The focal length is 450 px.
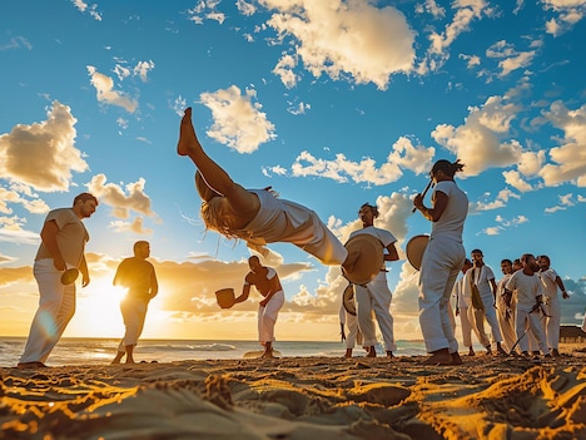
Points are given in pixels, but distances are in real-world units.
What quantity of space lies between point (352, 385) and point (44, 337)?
4.31 m

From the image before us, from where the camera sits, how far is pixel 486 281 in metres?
9.40

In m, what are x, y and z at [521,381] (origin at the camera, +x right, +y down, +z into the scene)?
(1.12, 0.79, 2.14)

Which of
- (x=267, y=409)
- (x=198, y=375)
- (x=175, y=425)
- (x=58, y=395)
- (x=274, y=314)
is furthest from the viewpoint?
(x=274, y=314)

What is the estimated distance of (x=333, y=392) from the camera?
2.36 m

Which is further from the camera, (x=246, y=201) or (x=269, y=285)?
(x=269, y=285)

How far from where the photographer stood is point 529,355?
826cm

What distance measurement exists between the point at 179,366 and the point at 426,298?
285 centimetres

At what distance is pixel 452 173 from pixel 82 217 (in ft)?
15.7

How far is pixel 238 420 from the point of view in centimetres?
135

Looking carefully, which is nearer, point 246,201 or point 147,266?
point 246,201

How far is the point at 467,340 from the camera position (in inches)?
412

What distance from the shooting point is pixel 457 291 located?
10.8 m

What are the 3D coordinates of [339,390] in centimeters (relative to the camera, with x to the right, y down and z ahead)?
(26, 93, 247)

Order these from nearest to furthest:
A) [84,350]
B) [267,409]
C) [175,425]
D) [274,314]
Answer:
[175,425] < [267,409] < [274,314] < [84,350]

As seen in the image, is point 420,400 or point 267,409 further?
point 420,400

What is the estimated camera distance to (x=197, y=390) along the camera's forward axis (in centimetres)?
158

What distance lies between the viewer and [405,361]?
19.6ft

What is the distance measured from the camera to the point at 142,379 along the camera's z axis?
10.9ft

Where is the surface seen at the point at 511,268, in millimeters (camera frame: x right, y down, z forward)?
(5000, 1118, 10017)

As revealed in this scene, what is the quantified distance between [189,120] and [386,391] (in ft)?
8.88

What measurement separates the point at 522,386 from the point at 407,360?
459 centimetres

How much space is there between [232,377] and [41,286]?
151 inches
